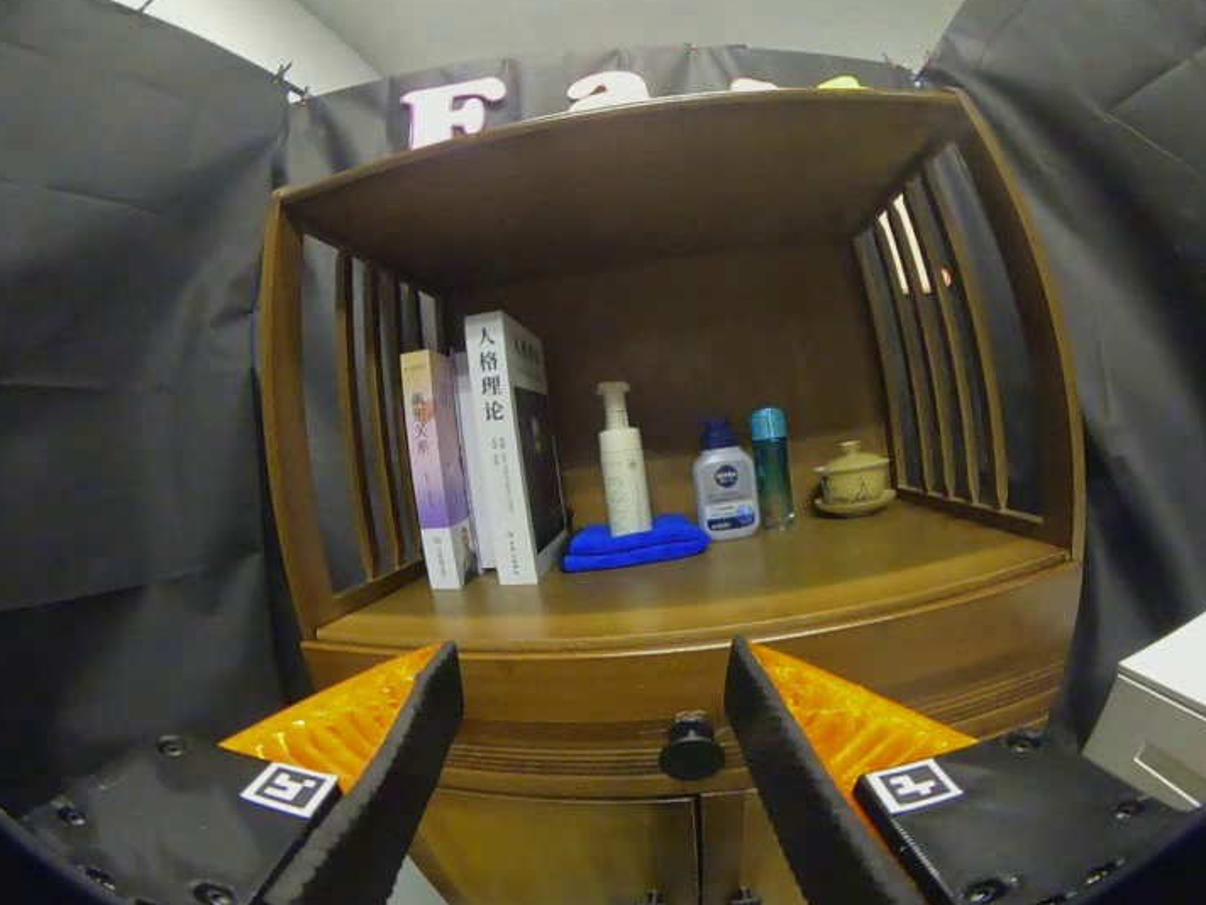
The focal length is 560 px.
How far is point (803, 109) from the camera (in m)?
0.318
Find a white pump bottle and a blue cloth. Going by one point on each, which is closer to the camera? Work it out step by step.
White pump bottle: at (624, 439), depth ≈ 55.2 cm
Blue cloth: at (600, 549), depth ≈ 48.4 cm
Compare the depths: 48.4 < 55.2
Answer: blue cloth
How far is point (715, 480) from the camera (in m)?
0.533
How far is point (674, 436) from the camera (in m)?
0.652
